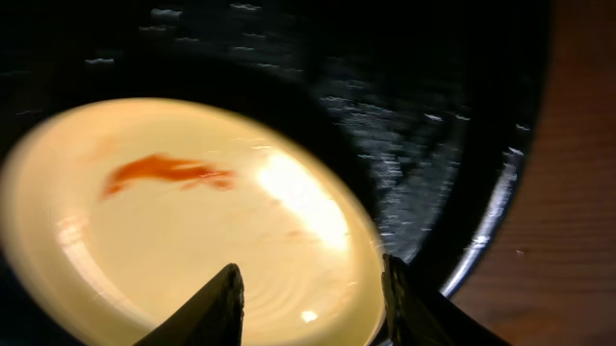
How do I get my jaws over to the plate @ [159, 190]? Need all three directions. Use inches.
left: 2.7 / up: 0.1 / forward: 2.3
